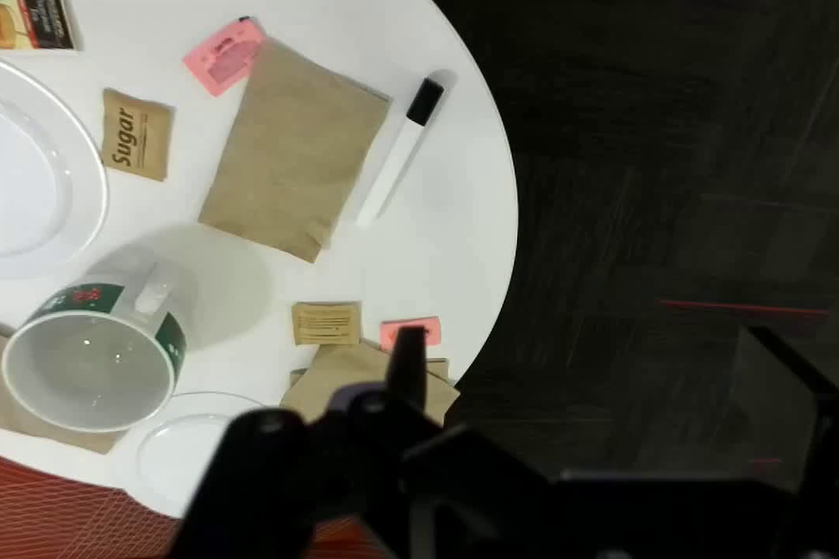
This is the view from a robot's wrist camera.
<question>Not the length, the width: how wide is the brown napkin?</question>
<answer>10.7 centimeters</answer>
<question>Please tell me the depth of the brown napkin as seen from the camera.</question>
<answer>48.3 centimeters</answer>
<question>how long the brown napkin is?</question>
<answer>16.4 centimeters</answer>
